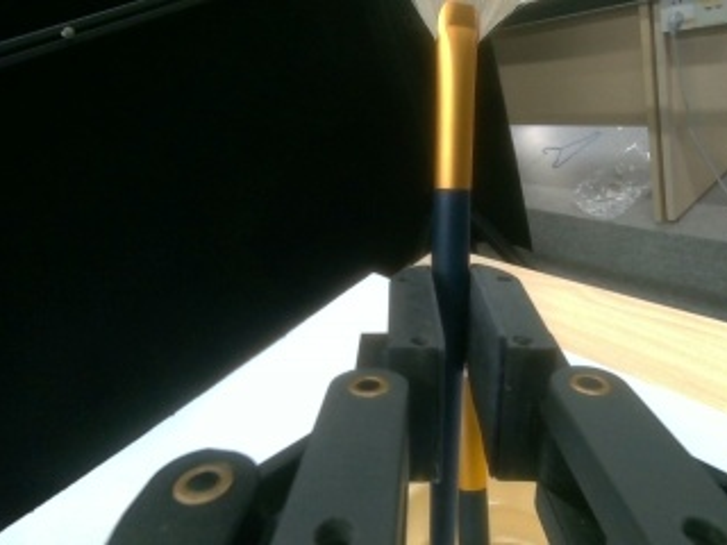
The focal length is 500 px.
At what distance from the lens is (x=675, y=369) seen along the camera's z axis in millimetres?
322

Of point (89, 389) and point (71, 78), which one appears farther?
point (89, 389)

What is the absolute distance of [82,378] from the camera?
2.153 feet

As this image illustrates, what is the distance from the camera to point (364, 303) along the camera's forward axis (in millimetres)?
510

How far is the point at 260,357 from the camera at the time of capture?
1.625 ft

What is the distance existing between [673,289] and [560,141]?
1.042m

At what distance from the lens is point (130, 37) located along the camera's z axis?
0.646m

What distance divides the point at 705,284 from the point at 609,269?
30.0cm

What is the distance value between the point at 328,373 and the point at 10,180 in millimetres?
443

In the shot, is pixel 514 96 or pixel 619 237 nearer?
pixel 619 237

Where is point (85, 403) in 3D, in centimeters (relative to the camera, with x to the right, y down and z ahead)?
(-35.5, 16.8, 66.1)

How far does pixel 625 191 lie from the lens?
1.673 meters

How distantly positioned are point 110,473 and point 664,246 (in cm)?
151.6

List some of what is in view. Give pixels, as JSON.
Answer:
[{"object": "brush", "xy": [450, 171]}]

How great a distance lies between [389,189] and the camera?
944 mm

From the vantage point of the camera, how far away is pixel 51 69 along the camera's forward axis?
0.601 meters

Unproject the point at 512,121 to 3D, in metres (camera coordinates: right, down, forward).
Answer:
(0.560, -0.568, 1.813)

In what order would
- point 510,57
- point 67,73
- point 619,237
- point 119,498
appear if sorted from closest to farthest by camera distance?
point 119,498 → point 67,73 → point 619,237 → point 510,57
